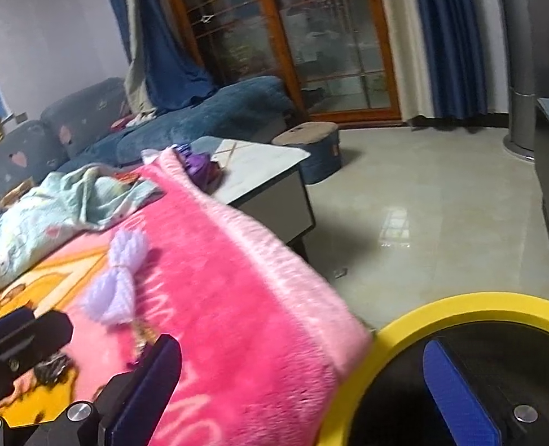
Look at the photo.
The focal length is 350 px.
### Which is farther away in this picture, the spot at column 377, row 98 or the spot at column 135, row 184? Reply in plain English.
Of the spot at column 377, row 98 and the spot at column 135, row 184, the more distant from the viewpoint is the spot at column 377, row 98.

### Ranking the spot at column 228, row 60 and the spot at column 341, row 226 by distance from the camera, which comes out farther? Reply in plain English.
Given the spot at column 228, row 60 and the spot at column 341, row 226, the farther one from the lens is the spot at column 228, row 60.

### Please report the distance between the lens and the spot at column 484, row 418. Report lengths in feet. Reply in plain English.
The range from the camera to the spot at column 484, row 418 is 0.2 feet.

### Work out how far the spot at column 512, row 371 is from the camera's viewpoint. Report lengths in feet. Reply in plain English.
The depth of the spot at column 512, row 371 is 0.9 feet.

